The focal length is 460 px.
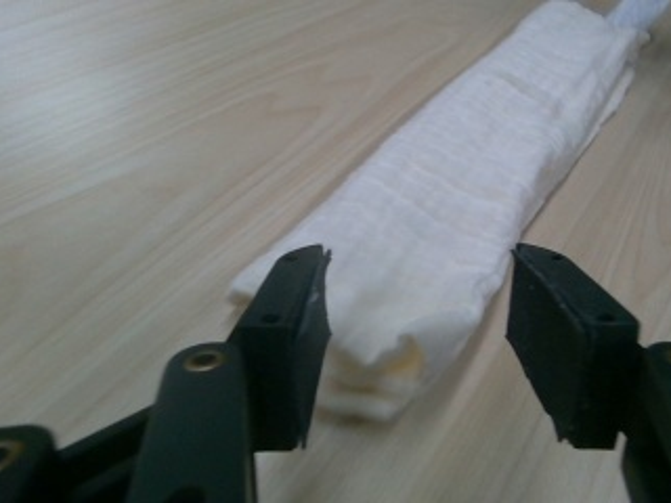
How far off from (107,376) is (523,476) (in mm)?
133

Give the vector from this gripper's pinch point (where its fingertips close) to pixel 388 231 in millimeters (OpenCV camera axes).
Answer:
(1, -15, 62)

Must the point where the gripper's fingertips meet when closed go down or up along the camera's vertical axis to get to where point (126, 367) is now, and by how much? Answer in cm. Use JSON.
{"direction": "down", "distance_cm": 2.8}

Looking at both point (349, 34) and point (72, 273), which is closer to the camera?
point (72, 273)

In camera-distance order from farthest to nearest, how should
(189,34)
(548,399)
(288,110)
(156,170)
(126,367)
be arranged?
1. (189,34)
2. (288,110)
3. (156,170)
4. (126,367)
5. (548,399)

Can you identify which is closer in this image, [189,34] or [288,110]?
[288,110]

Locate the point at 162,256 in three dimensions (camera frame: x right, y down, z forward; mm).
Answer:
(-61, 2, 168)

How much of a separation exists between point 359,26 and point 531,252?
23.1 cm

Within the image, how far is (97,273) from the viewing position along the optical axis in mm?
162

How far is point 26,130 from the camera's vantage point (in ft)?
0.635

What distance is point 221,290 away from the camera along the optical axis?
0.538 feet

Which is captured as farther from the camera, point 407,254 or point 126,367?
point 407,254

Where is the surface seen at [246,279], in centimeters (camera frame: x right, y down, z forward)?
(-3.1, 1.0, 16.3)

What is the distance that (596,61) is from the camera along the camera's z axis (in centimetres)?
26.9

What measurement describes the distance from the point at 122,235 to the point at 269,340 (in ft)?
0.396

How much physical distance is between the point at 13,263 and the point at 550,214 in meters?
0.213

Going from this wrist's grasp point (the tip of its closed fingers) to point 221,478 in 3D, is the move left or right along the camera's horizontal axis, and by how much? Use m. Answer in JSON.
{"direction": "left", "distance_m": 0.032}

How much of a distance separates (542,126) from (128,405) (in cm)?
21.5

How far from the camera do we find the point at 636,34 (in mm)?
298

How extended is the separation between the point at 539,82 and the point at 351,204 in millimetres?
149

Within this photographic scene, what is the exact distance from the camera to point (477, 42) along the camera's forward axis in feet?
0.920

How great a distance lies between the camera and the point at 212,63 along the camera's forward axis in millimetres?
234

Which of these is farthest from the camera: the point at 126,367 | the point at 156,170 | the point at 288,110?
the point at 288,110

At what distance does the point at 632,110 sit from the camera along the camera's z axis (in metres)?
0.264

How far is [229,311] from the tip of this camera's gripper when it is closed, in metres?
0.074

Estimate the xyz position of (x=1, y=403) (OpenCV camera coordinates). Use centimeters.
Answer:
(-9.4, 4.3, 13.7)

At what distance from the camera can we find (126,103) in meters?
0.210
